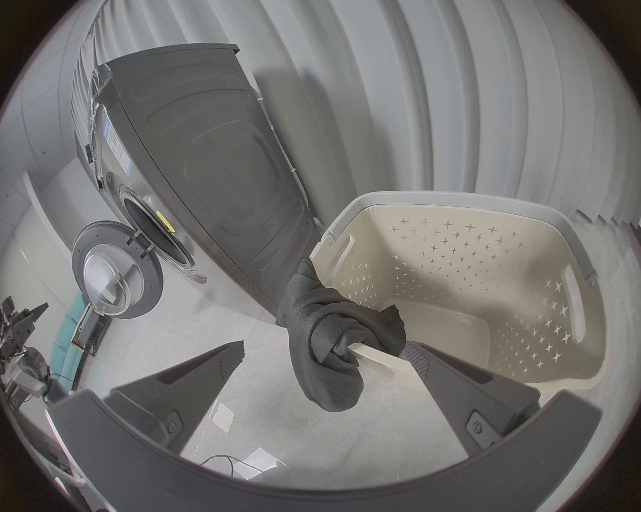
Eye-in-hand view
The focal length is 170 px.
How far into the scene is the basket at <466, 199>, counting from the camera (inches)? Around 8.7 inches.
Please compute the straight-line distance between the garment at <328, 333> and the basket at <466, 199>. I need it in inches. Around 11.3 inches.
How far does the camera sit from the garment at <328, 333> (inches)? Around 5.8 inches.
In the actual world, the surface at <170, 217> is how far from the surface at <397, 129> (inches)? Around 27.1 inches.
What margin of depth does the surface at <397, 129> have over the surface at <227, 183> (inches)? Around 5.9 inches.
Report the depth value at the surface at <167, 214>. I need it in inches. Around 9.7 inches.
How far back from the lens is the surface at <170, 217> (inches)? Around 9.9 inches.
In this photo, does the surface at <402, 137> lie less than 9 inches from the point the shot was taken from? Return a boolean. False
